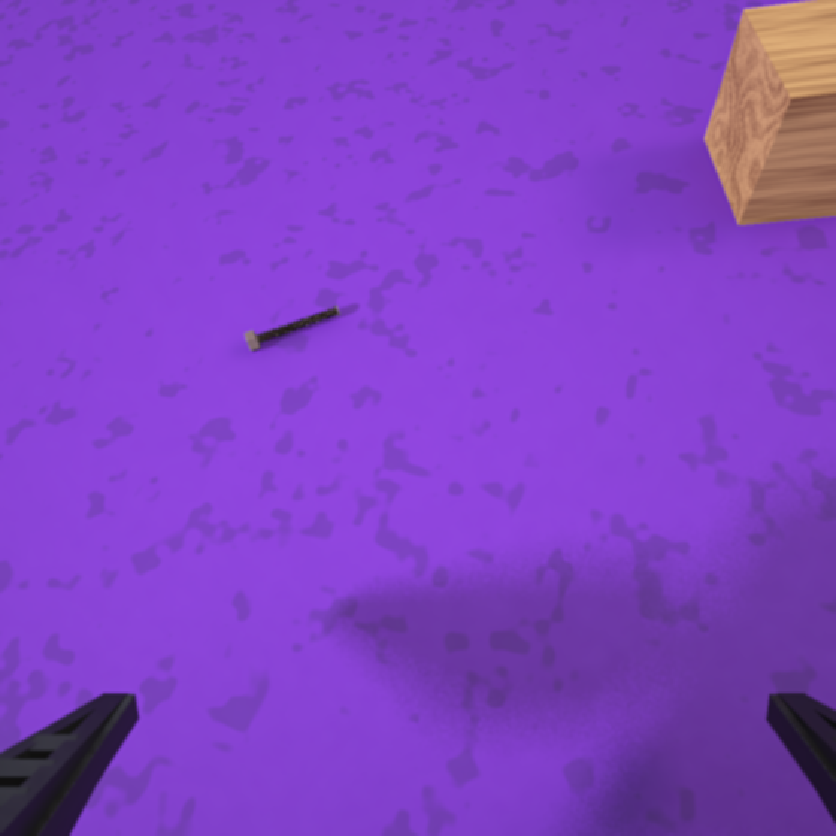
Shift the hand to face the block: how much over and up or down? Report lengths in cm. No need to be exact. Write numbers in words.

Right: seven centimetres, up: nine centimetres.

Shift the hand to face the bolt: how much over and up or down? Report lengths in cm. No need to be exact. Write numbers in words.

Left: four centimetres, up: five centimetres.

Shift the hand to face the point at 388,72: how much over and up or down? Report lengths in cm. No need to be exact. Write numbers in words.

Left: two centimetres, up: twelve centimetres.

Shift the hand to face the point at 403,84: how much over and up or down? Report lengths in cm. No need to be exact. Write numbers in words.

Left: one centimetre, up: twelve centimetres.

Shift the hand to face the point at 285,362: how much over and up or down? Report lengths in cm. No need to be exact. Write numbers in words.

Left: four centimetres, up: four centimetres.

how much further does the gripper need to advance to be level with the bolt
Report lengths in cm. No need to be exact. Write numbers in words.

Eight centimetres.

